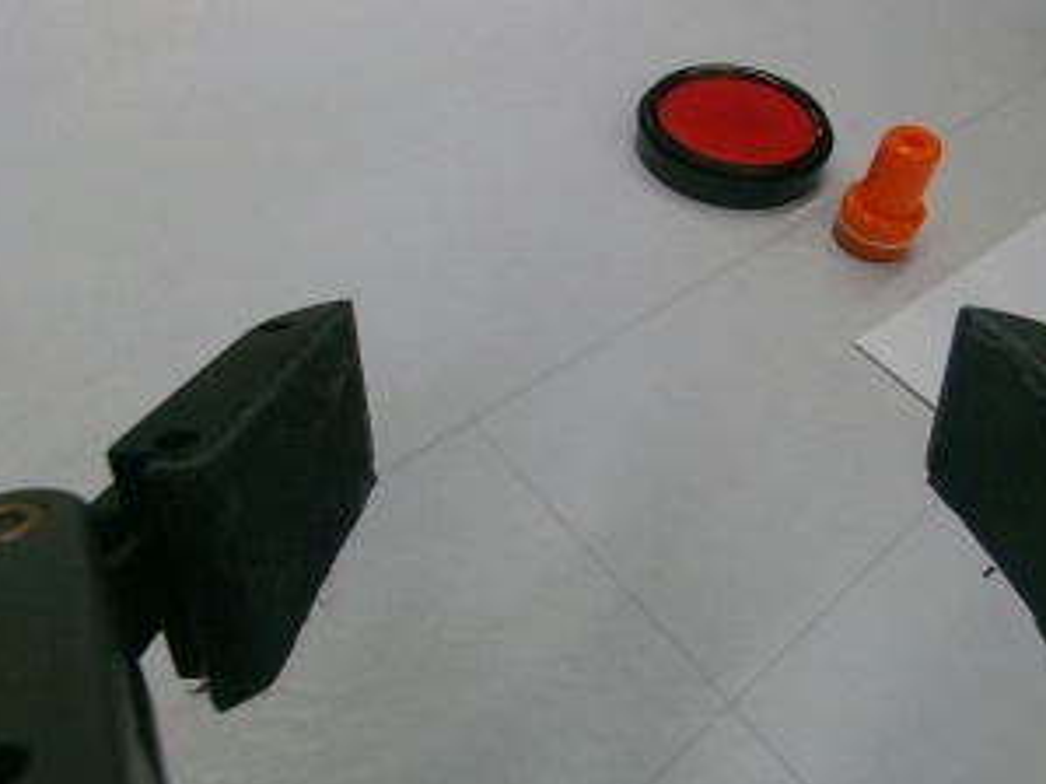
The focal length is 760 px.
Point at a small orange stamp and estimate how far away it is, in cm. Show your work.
Location: (886, 194)
Opposite edges: (862, 179), (924, 210)
Apparent span = √((924 - 862)² + (210 - 179)²) = 69 px
True span ≈ 2.2 cm
Distance = focal length · true span / apparent span = 760 · 2.2 / 69 = 24.2 cm
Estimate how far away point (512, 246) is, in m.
0.232
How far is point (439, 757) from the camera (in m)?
0.143
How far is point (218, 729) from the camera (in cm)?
14.2
